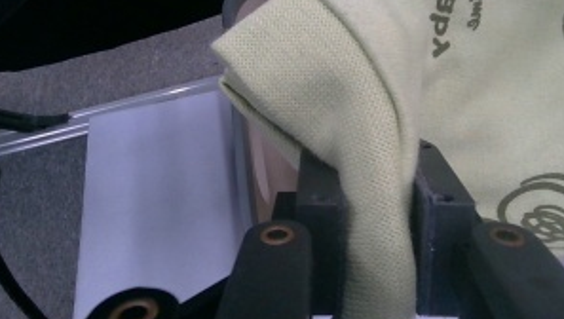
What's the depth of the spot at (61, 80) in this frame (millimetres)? About 1341 millimetres.
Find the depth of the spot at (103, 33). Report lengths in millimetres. 1099 millimetres or so.
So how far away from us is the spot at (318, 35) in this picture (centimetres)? About 8.4 centimetres.
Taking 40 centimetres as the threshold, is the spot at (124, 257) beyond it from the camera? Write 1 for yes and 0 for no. 0
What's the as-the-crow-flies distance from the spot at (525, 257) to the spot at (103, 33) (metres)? Estimated: 1.196 metres.
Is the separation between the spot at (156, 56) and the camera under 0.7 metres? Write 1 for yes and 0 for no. 0
